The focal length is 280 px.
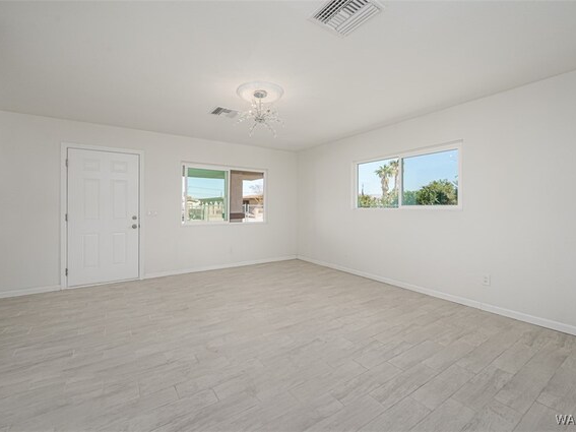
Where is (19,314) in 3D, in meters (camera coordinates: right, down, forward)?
(-3.07, 1.13, 3.16)

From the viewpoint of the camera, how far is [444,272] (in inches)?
148

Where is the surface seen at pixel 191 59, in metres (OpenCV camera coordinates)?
(-0.88, -1.42, 2.51)

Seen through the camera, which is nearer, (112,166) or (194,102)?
(194,102)

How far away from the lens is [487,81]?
9.60ft

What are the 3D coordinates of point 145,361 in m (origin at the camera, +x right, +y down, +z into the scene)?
(-1.15, 1.17, 2.23)

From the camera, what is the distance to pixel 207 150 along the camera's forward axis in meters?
5.38

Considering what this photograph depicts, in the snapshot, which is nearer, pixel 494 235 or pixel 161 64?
pixel 161 64

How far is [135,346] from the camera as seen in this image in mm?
2473

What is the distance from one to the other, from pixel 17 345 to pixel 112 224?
236cm

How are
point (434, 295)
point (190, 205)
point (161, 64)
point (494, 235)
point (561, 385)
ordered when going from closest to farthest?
point (561, 385) → point (161, 64) → point (494, 235) → point (434, 295) → point (190, 205)

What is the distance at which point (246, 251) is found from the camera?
19.5ft

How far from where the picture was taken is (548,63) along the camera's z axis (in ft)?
8.41

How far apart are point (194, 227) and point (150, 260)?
96 centimetres

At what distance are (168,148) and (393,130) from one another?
3.89 meters

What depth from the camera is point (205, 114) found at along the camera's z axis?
3.94 m

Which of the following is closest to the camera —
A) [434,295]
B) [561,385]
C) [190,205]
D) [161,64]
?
[561,385]

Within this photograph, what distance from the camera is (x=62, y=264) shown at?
13.6 ft

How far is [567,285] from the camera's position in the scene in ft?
9.01

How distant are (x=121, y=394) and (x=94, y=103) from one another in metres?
3.41

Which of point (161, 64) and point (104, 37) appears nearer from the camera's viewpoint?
point (104, 37)

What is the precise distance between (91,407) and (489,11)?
368 centimetres

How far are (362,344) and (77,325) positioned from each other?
9.50 ft
